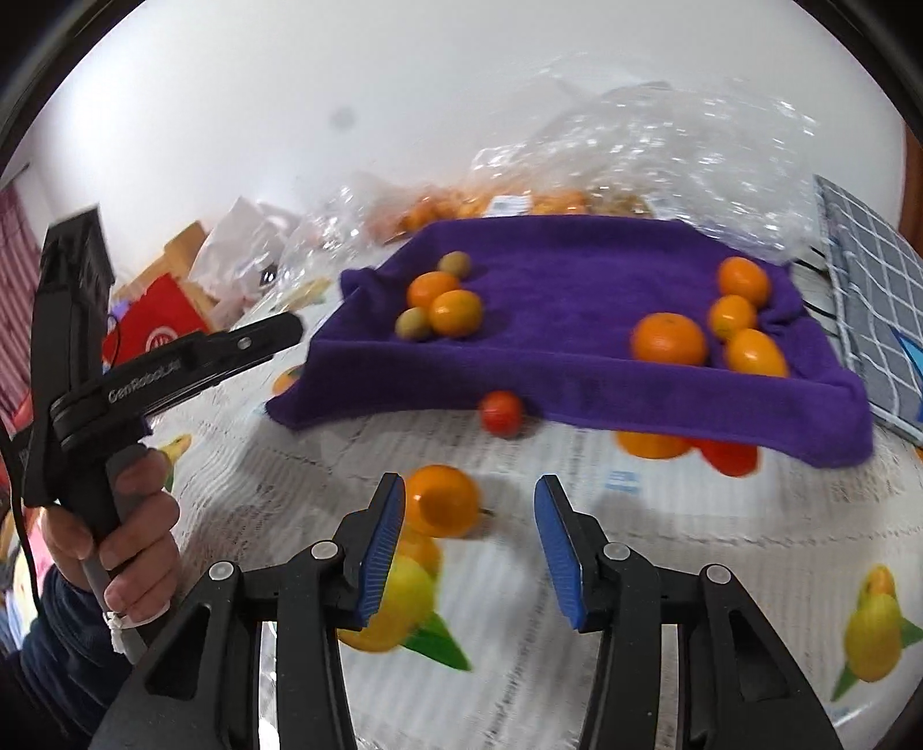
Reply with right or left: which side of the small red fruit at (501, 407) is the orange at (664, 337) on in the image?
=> Right.
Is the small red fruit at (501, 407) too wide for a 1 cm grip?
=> Yep.
